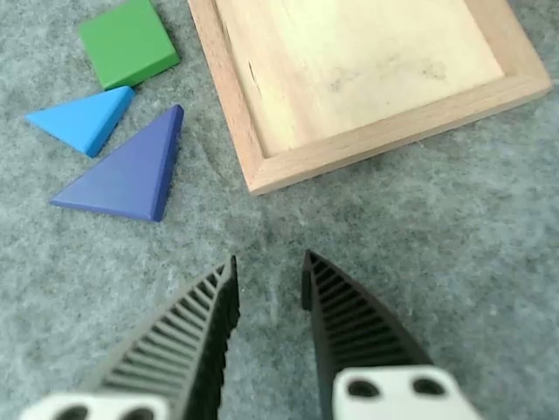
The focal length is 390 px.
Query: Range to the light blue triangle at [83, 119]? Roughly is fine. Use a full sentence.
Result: From the viewpoint of this photo, the light blue triangle at [83, 119] is 6in away.
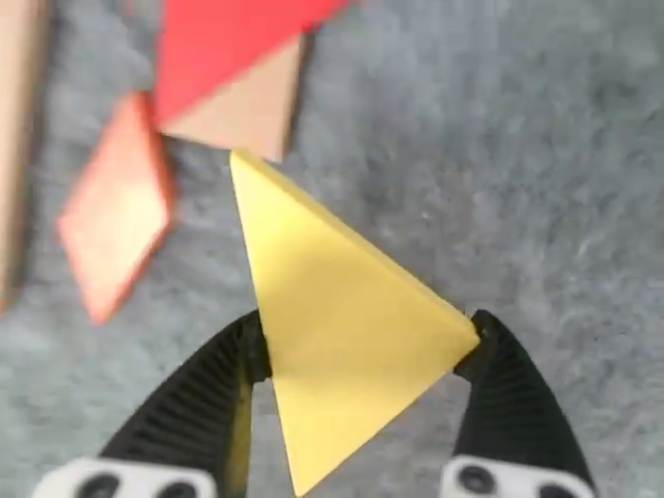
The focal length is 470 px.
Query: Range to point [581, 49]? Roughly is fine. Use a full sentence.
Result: From the viewpoint of this photo, point [581, 49] is 5in away.
